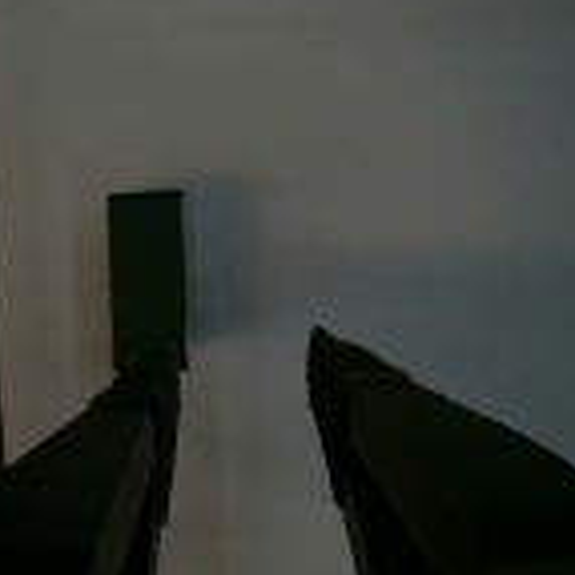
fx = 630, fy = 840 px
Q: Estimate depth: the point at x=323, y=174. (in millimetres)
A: 205 millimetres
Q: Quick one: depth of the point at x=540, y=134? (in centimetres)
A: 21.1 centimetres
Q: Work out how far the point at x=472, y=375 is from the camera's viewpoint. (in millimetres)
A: 214 millimetres
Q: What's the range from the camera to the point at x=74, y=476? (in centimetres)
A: 8.6 centimetres
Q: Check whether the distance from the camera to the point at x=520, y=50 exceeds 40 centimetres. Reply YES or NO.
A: NO
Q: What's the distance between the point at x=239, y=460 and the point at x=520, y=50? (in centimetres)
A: 13.4 centimetres
